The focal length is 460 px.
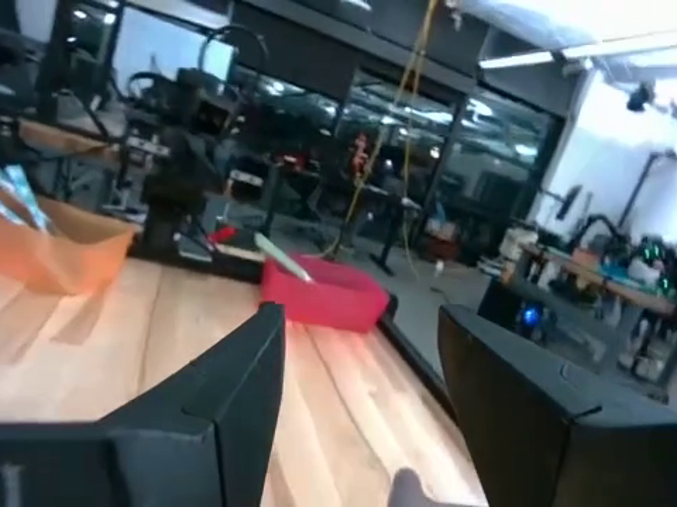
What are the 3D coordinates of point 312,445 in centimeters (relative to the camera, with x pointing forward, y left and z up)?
(39.2, 2.3, -16.5)

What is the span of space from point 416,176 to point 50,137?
348.1 cm

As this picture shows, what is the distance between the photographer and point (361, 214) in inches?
177.05

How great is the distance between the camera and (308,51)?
3989 millimetres

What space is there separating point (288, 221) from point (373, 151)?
1.055 m

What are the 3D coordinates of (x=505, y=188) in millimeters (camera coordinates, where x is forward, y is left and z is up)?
(4732, -1721, 677)

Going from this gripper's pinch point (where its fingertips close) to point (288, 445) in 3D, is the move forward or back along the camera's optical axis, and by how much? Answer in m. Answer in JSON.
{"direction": "forward", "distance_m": 0.272}

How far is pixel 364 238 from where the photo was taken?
179.82 inches

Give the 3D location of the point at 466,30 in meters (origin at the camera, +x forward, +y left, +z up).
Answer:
(4.273, -1.199, 2.101)

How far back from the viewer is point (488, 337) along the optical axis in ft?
0.285

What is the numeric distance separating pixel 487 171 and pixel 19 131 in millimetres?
4097

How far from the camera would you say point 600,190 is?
4332 millimetres

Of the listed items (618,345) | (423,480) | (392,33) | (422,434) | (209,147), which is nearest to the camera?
(423,480)

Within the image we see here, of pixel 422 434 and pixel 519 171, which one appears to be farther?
pixel 519 171

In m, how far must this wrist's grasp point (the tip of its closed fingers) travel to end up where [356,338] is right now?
0.536

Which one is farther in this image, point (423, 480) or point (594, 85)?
point (594, 85)

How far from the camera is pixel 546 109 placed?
4.589 meters

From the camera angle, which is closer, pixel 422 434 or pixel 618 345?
pixel 422 434

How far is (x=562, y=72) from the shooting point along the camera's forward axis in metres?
4.501

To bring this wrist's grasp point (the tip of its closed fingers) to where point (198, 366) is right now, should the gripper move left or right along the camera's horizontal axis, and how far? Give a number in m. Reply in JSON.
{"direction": "left", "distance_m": 0.030}

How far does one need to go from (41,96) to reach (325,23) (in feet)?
9.487

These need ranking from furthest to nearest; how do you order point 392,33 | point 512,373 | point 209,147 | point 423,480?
point 392,33 → point 209,147 → point 423,480 → point 512,373

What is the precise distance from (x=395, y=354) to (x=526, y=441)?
57.6cm

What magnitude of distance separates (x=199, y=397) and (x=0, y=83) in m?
2.002

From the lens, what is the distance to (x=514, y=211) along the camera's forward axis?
189.07 inches

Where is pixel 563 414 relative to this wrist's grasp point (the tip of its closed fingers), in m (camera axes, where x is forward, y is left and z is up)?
(-0.047, -0.023, -0.005)

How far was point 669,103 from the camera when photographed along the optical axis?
4118 millimetres
